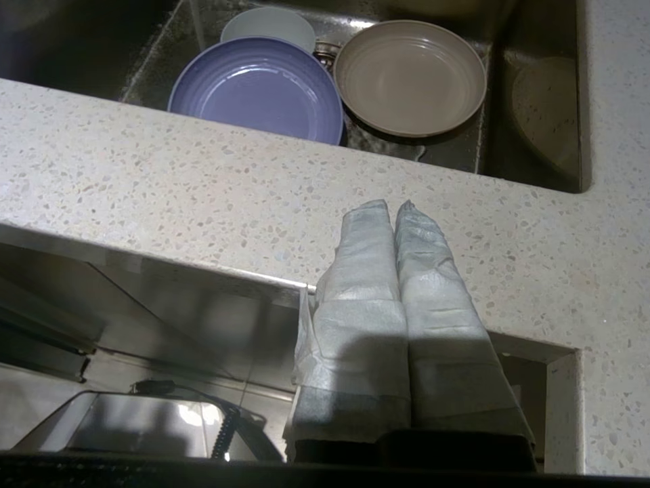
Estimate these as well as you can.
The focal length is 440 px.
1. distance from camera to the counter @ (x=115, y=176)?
271 mm
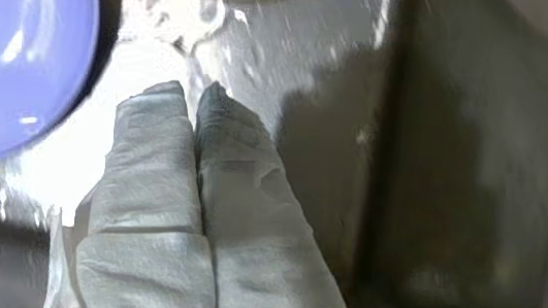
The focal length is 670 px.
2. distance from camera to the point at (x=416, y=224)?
340 mm
